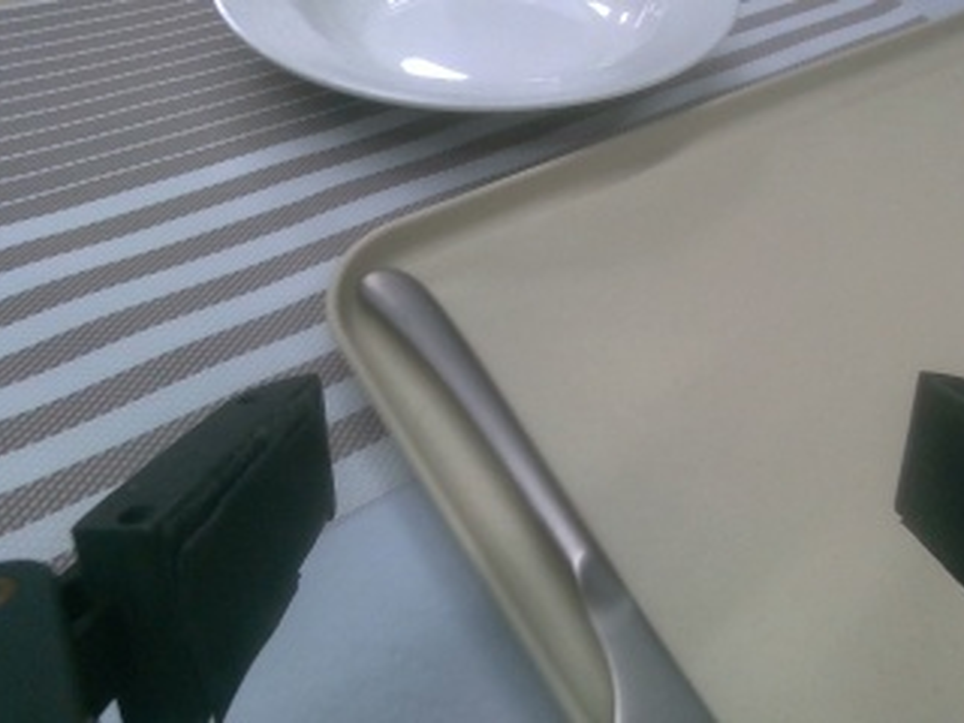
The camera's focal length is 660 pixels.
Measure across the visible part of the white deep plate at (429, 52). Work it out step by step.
Actual size ≈ 15.1 cm
Opposite edges: (266, 55), (703, 55)
Apparent size = 703 − 266 = 437 px
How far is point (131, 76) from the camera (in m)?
0.26
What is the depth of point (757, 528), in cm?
16.5
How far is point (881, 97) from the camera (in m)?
0.28
